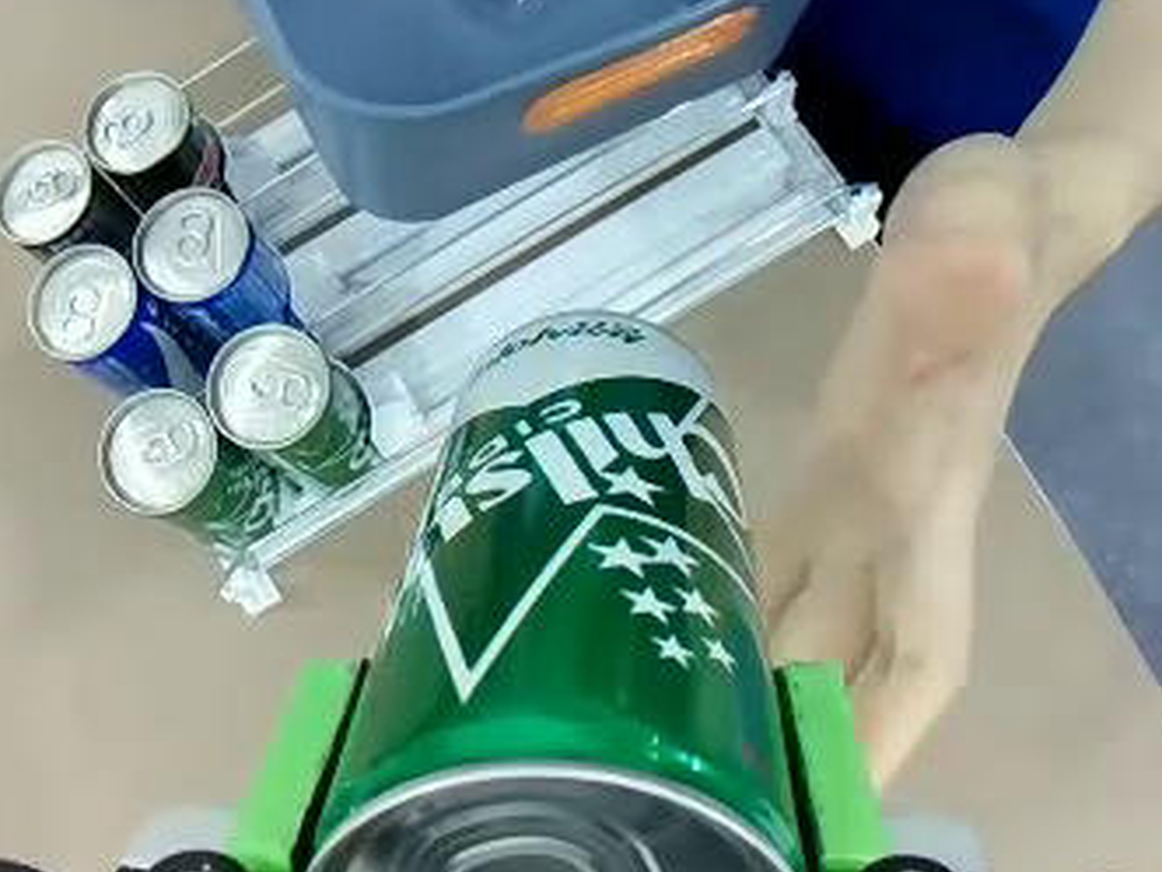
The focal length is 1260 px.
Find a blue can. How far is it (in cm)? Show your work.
Position in the image: (201, 253)
Endpoints: (157, 298), (267, 243)
Size in pixels = √((267 - 157)² + (298 - 243)²) = 123 px
True size ≈ 5.3 cm
Depth = focal length × true size / size in pixels = 1260 × 5.3 / 123 = 54.3 cm
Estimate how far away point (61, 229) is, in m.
0.544
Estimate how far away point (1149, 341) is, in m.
1.526
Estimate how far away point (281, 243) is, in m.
0.663
